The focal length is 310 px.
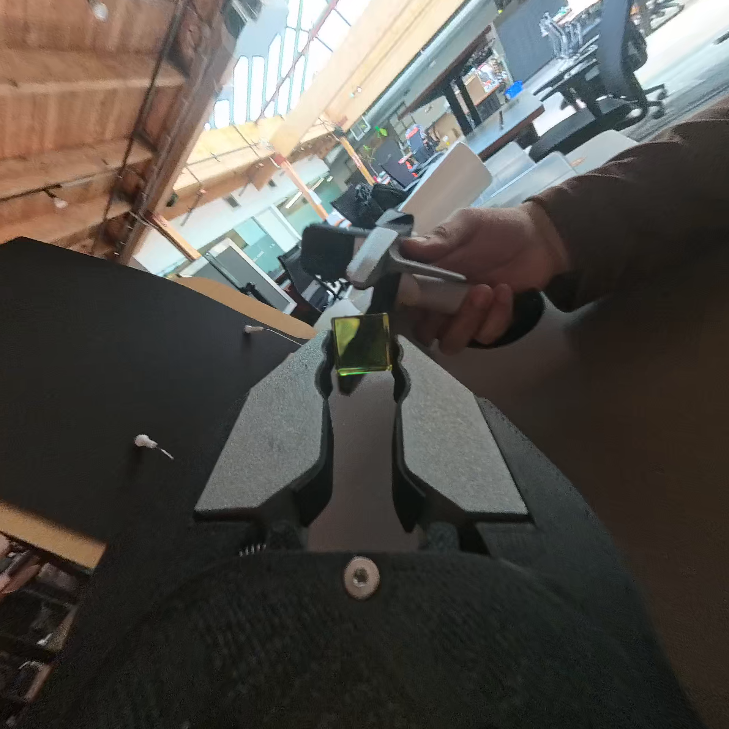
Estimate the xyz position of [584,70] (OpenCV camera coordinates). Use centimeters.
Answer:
(100.5, -134.4, 140.0)

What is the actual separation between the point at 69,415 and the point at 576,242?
44.8 centimetres

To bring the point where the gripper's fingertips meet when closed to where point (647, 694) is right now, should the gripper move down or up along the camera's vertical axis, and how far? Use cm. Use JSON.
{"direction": "down", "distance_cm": 5.9}

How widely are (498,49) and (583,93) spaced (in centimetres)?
438.2

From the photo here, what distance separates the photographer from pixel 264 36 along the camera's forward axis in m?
3.090

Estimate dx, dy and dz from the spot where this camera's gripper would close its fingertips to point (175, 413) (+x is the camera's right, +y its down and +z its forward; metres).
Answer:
(-0.192, 0.064, 0.158)

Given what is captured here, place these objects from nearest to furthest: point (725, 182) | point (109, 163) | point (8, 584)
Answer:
point (725, 182)
point (8, 584)
point (109, 163)

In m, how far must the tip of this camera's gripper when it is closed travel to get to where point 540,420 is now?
0.154

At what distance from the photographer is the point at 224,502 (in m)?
0.065

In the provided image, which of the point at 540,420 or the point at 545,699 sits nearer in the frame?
the point at 545,699

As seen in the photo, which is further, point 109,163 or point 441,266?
point 109,163

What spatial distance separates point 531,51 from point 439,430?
6881 mm

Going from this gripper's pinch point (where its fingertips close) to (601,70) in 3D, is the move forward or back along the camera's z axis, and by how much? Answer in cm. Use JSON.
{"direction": "forward", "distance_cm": 144.9}

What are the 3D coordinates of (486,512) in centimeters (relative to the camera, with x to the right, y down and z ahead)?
(2.5, 3.1, 6.4)

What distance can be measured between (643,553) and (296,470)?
6.67 inches

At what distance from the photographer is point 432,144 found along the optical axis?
499.6cm

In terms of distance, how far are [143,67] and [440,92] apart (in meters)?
3.443

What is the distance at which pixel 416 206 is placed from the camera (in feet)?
1.471

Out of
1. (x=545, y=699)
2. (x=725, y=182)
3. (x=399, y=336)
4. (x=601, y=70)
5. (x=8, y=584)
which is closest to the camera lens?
(x=545, y=699)

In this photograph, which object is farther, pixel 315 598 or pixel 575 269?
pixel 575 269

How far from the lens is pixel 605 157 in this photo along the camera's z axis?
1.481 feet

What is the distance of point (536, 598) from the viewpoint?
48 millimetres

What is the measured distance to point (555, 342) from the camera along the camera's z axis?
26.4cm

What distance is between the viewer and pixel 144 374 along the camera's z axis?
32.7 cm

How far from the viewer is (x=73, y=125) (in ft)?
11.513

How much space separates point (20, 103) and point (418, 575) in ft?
16.362

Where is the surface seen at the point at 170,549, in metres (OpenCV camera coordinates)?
(-0.036, 0.035, 0.057)
